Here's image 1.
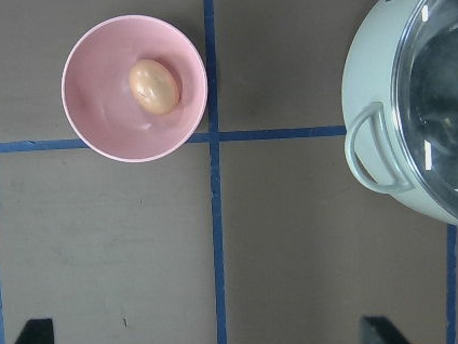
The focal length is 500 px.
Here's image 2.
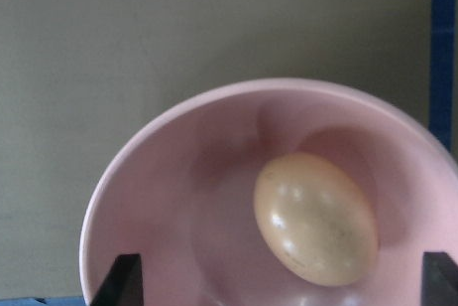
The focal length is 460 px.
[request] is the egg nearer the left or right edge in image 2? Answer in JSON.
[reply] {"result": "right"}
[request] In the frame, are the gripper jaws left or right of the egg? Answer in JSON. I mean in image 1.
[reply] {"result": "right"}
